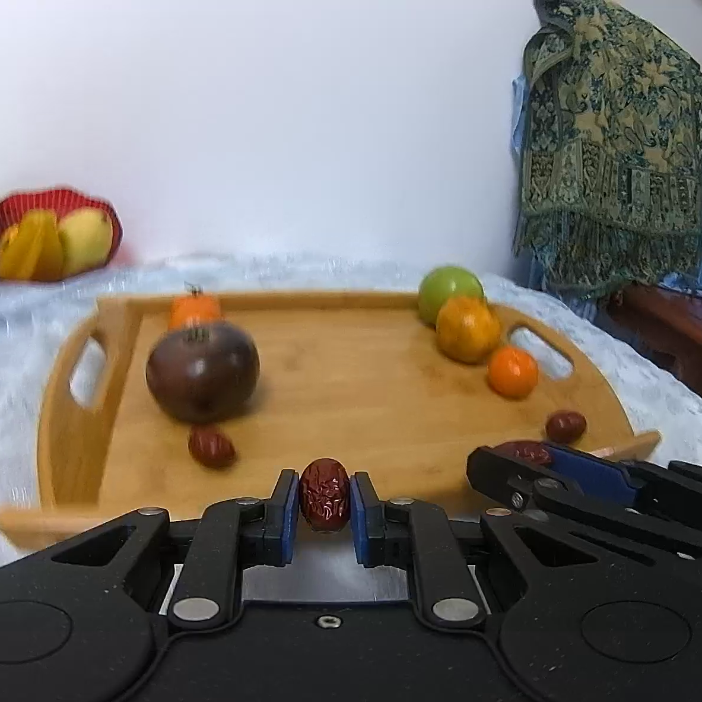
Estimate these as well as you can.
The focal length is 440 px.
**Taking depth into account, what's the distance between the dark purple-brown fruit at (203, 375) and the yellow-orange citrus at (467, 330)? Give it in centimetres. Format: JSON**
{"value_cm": 19.1}

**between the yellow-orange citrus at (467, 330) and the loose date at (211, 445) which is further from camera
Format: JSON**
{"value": "yellow-orange citrus"}

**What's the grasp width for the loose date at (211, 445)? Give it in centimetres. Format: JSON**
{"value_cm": 2.2}

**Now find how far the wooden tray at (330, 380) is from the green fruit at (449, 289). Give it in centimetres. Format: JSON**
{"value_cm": 13.8}

